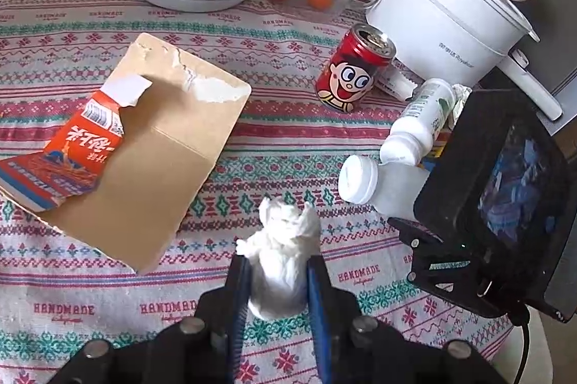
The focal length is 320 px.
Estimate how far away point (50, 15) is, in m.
0.251
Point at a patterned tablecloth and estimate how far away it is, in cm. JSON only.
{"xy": [34, 315], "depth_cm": 13.7}
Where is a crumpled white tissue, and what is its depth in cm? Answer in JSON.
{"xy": [282, 258], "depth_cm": 11.5}
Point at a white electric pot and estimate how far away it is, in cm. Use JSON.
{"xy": [449, 18], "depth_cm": 30.9}
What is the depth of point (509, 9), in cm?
25.6
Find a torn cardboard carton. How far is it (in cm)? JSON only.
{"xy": [126, 151], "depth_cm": 21.5}
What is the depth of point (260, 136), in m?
0.266
